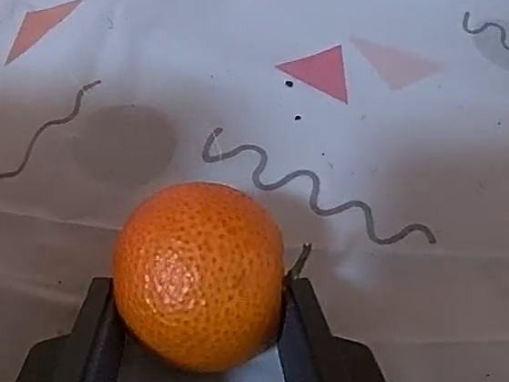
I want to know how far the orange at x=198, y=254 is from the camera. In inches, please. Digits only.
4

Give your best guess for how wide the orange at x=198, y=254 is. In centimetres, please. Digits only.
3

